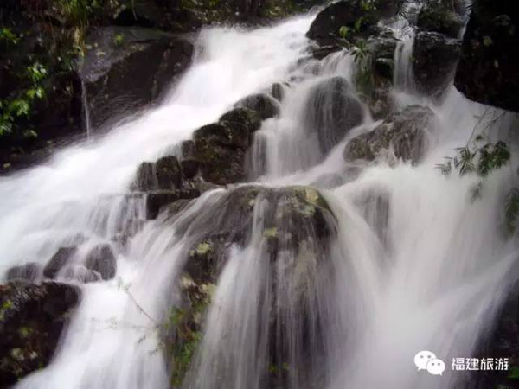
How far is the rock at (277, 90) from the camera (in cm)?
740.6
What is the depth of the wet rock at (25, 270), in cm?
445.7
